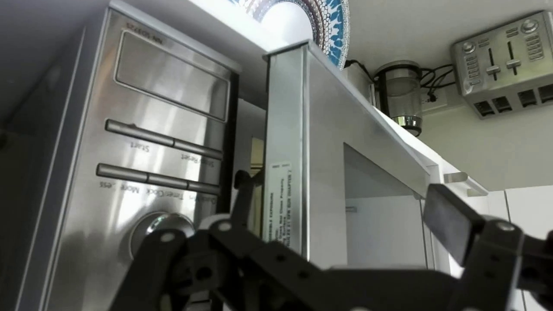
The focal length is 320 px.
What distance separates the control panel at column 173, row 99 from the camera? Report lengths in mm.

176 mm

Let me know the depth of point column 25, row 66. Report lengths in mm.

232 mm

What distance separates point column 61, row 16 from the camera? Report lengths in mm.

185 mm

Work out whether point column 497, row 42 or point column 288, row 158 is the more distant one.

point column 497, row 42

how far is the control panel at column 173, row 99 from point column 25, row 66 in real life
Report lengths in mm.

142 mm

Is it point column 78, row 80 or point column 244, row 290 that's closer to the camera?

point column 244, row 290

